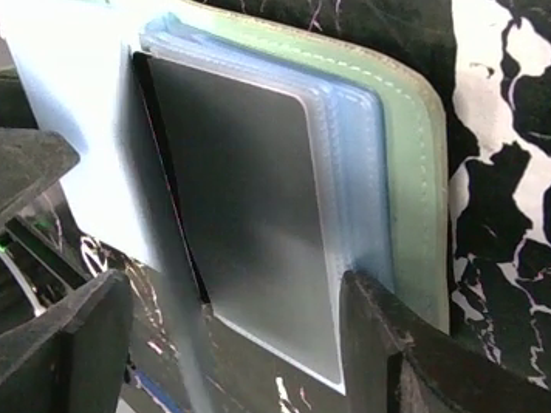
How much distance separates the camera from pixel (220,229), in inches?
about 7.1 inches

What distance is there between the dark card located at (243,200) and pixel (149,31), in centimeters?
about 4.6 centimeters

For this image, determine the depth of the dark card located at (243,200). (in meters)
about 0.164 meters

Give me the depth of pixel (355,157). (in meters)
about 0.128 meters

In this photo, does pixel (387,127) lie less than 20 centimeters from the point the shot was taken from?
yes

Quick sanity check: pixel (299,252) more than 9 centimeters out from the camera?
yes

